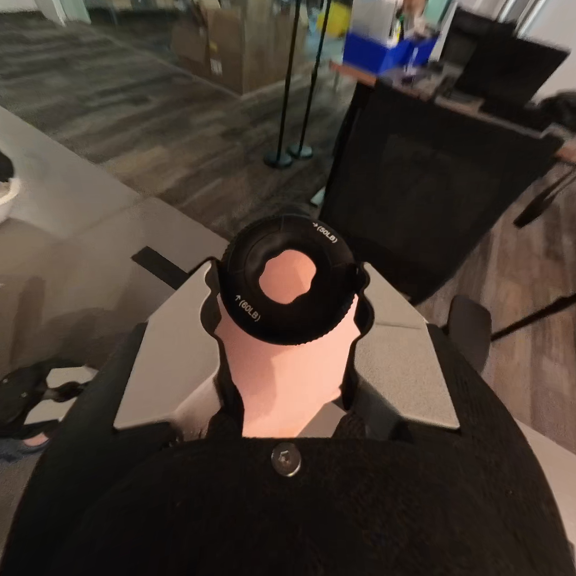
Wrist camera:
the surface at <63, 399> or the surface at <378, 484> in front	the surface at <378, 484>
farther from viewpoint the surface at <91, 311> vs the surface at <566, 62>	the surface at <566, 62>
the surface at <299, 425> depth value	22 centimetres
